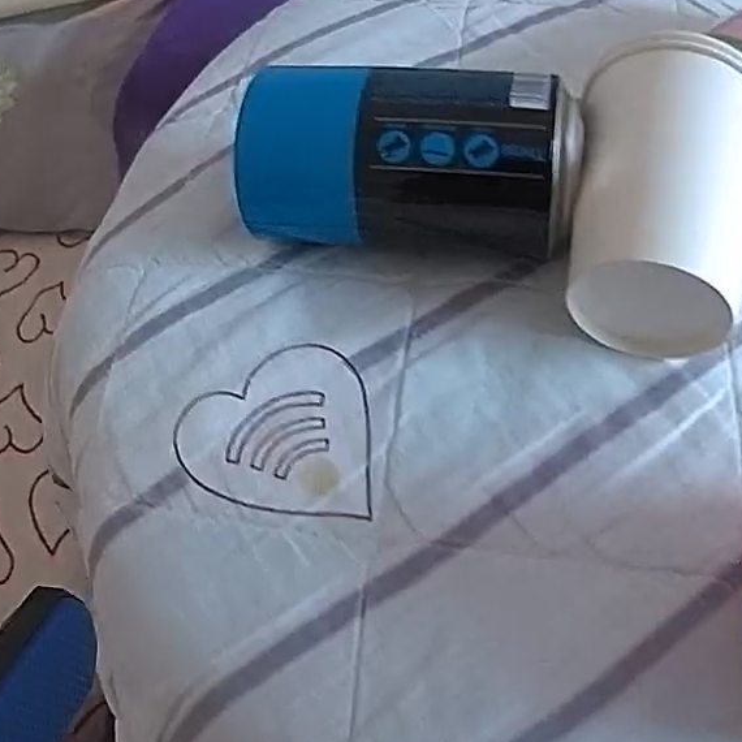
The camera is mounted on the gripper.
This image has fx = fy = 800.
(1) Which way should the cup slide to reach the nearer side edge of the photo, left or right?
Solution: right
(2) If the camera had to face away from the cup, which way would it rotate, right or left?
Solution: left
